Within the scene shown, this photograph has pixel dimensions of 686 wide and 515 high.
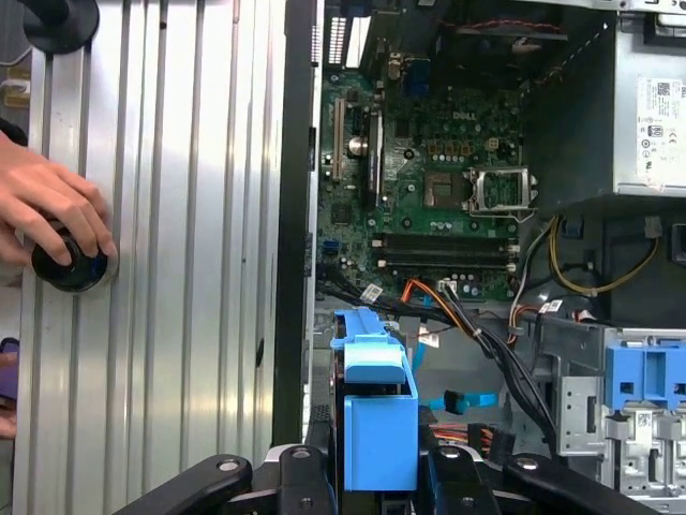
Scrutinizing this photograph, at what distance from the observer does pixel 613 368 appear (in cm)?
31.5

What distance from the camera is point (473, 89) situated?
46.8cm

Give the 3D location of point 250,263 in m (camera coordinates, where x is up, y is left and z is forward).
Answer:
(-0.001, 0.099, 0.470)

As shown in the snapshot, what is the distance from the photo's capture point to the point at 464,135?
1.530 ft

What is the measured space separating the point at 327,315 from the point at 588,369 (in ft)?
0.79

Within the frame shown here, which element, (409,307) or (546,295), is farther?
(546,295)

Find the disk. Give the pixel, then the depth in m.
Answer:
(375, 402), 0.119 m

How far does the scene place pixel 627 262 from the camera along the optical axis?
0.44m

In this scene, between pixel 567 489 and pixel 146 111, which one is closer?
pixel 567 489

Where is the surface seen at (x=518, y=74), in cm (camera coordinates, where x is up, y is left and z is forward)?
(17.5, -16.6, 39.4)

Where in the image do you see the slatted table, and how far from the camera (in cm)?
(183, 215), 46.6 cm

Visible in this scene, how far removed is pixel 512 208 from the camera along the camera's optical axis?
448 millimetres

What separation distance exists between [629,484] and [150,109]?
0.57 m

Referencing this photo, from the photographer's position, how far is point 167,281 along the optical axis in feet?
1.52

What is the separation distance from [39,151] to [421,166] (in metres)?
0.42

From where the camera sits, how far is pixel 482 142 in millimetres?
467

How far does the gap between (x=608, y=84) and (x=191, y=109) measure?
0.40 m

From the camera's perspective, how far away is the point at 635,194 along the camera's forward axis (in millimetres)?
332

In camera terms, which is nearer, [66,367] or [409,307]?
[409,307]
